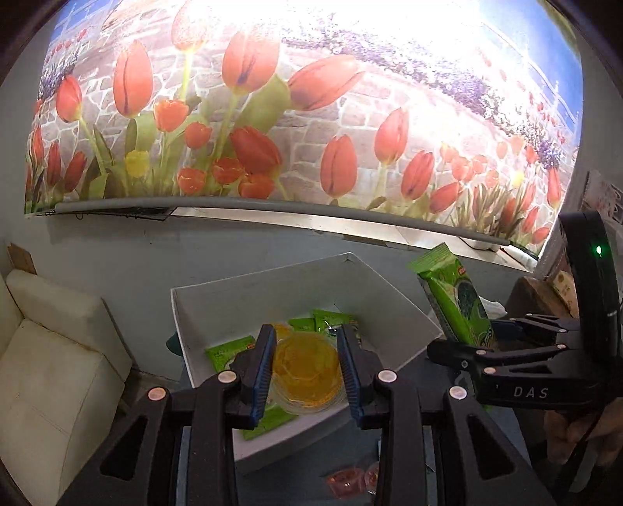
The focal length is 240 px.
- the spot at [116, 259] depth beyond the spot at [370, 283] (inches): 2.3
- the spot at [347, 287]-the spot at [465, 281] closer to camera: spot at [465, 281]
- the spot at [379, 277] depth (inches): 14.1
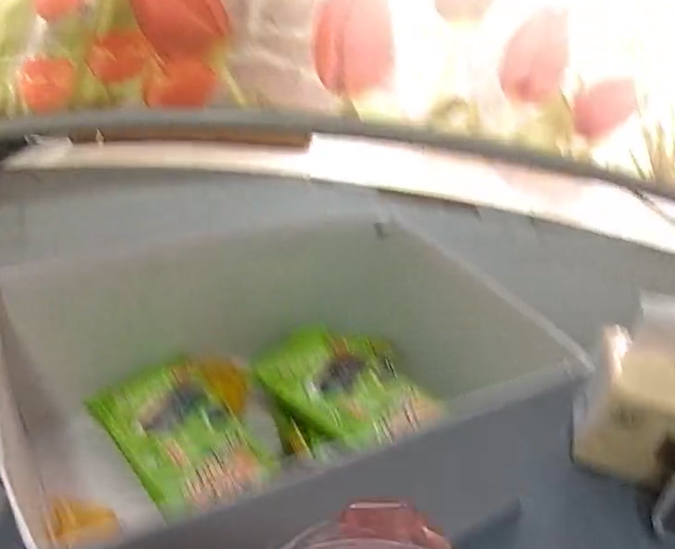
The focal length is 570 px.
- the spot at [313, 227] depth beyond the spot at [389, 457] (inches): 7.4
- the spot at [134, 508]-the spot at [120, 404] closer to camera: spot at [134, 508]
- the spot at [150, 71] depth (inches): 15.6
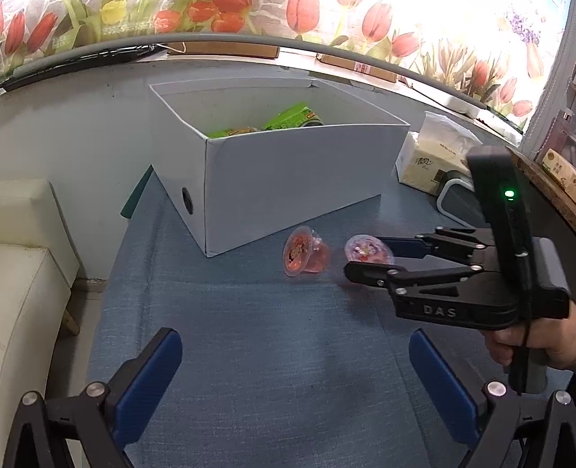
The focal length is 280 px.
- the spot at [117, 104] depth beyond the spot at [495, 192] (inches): 13.1
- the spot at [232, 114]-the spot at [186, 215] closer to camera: spot at [186, 215]
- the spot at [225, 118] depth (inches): 15.2
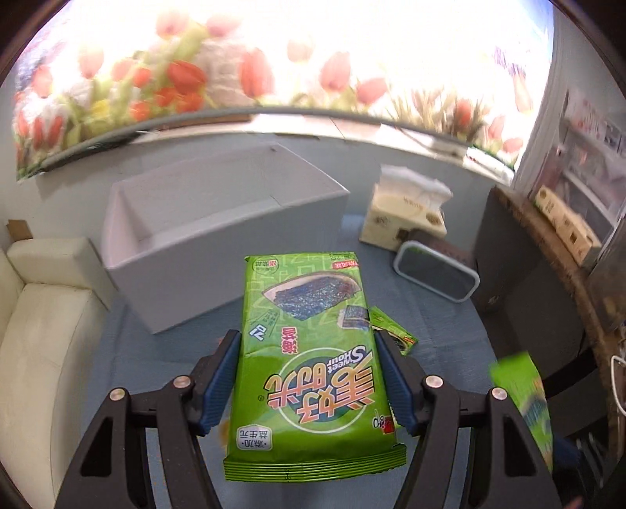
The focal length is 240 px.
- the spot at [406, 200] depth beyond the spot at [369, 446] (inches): 11.2
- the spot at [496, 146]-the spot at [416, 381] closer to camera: spot at [416, 381]
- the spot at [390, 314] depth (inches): 12.6
